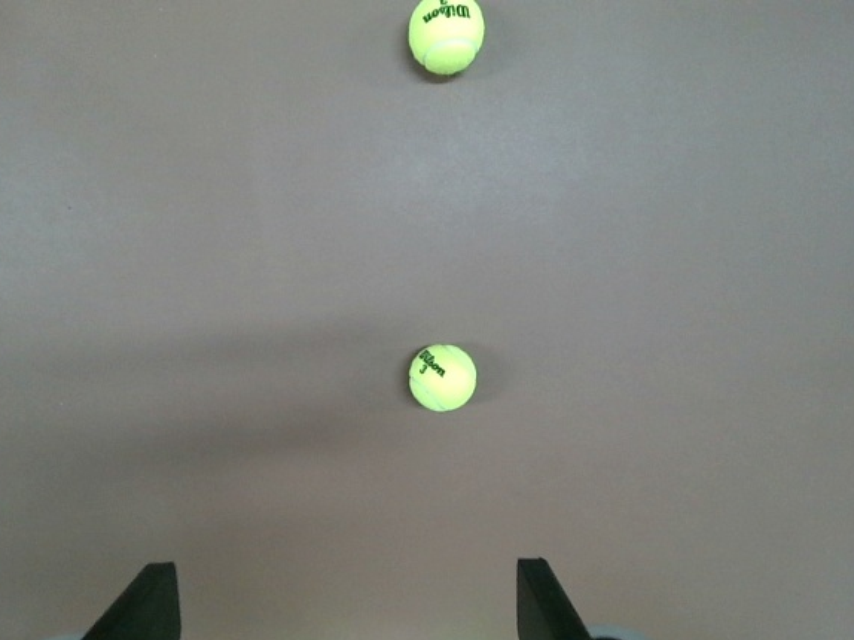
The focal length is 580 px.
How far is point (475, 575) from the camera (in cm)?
67.7
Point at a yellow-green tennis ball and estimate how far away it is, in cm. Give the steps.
Pixel: (447, 29)
Endpoints: (409, 37), (482, 37)
Apparent span = 482 − 409 = 73 px
Physical span ≈ 6.5 cm
Distance = focal length × physical span / apparent span = 580 × 6.5 / 73 = 51.6 cm
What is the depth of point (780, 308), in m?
0.603
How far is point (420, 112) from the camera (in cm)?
56.6
